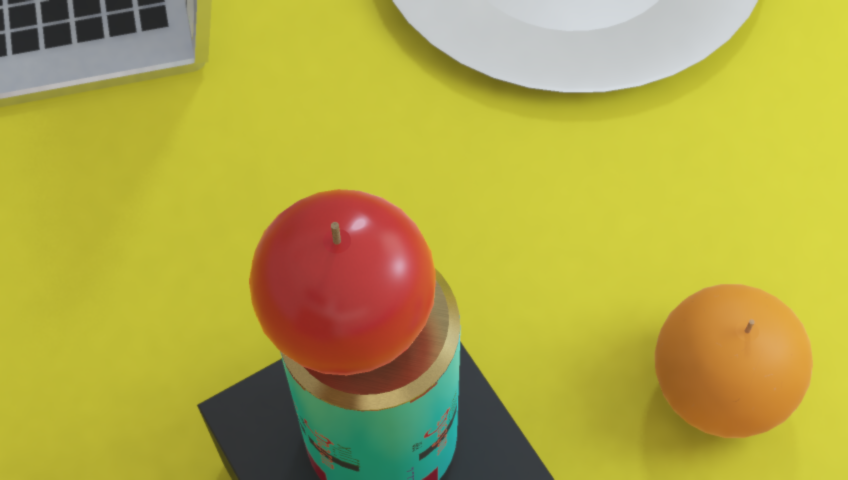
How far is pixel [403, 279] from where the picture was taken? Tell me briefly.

Depth: 418 millimeters.

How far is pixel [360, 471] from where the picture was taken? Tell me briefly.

Depth: 514 millimeters.

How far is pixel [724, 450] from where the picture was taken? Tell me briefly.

Depth: 655 millimeters.

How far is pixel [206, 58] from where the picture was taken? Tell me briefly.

Depth: 760 millimeters.

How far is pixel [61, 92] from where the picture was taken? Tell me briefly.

Depth: 758 millimeters.

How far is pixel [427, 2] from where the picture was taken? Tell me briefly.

Depth: 777 millimeters.

